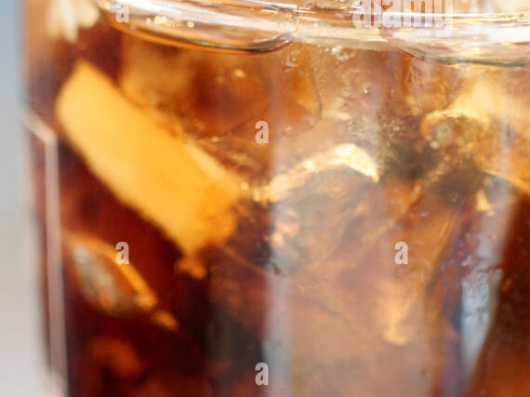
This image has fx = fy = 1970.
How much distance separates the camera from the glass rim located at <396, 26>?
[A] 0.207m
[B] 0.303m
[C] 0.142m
[A] 0.207m
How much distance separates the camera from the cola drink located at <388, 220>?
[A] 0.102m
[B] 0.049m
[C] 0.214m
[C] 0.214m
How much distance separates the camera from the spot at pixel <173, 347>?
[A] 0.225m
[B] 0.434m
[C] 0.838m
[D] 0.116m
[A] 0.225m
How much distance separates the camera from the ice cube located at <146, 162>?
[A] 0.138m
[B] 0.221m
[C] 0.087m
[B] 0.221m
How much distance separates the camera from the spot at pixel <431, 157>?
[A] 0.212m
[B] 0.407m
[A] 0.212m
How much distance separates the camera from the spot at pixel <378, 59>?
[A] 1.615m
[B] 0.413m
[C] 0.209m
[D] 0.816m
[C] 0.209m
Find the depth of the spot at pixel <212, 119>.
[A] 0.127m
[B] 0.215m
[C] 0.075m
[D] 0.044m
[B] 0.215m
